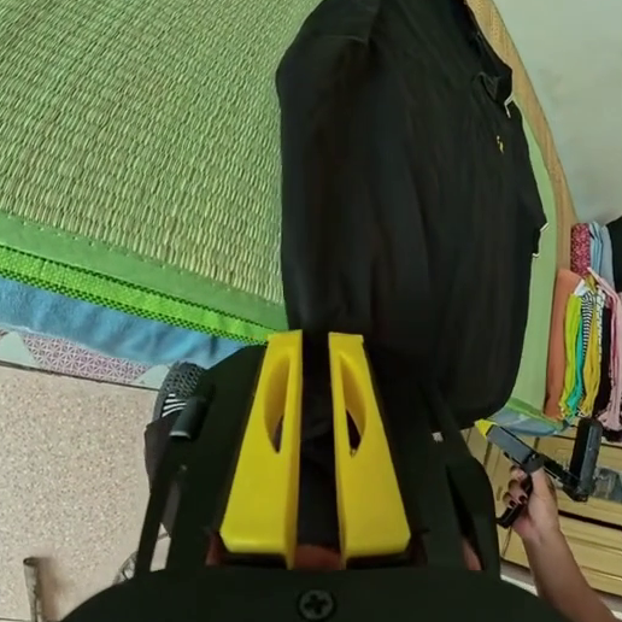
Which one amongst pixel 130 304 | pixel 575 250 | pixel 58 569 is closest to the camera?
pixel 130 304

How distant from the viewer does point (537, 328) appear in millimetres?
1031

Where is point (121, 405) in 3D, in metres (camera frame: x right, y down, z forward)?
(-0.573, 0.271, 0.900)

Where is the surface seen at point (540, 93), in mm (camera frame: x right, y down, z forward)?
(1091, -1086, 1238)

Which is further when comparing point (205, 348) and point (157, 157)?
point (205, 348)

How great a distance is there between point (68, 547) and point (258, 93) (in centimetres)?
127.1

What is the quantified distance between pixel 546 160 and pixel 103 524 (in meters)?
2.265

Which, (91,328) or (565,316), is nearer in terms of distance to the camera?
(91,328)

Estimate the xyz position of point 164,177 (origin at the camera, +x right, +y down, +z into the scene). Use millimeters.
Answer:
(-106, -99, 226)

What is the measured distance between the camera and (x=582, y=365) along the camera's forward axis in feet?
3.500

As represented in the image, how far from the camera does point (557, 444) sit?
6.663 feet

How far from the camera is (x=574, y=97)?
1159 mm

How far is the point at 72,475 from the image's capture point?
784 mm

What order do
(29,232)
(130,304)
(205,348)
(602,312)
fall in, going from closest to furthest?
(29,232)
(130,304)
(205,348)
(602,312)

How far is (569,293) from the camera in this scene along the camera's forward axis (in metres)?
1.184

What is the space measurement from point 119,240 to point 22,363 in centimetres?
84.5

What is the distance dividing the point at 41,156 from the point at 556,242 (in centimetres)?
174.0

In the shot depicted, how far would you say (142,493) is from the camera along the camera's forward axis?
92.6 centimetres

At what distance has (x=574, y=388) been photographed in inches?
42.39

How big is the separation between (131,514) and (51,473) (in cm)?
30.8

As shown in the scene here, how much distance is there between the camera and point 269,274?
0.942 feet

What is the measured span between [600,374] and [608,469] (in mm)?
1545
